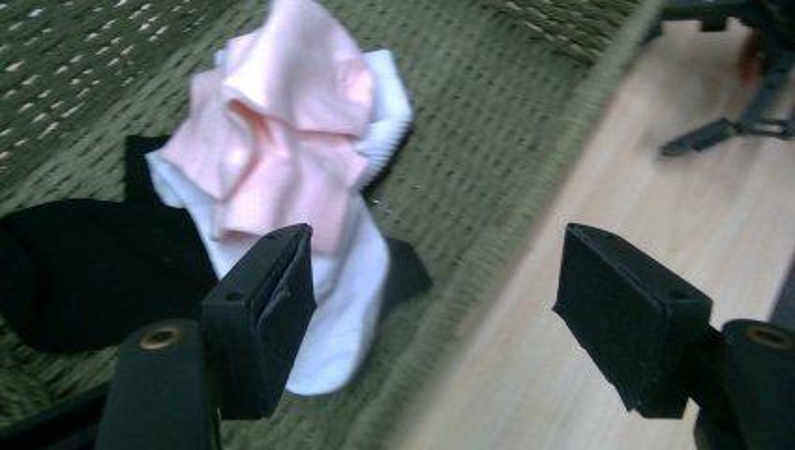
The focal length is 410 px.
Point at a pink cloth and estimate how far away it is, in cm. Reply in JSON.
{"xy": [261, 145], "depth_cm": 18.8}
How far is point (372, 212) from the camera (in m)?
0.253
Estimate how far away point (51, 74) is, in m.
0.229
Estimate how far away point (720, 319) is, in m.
0.261
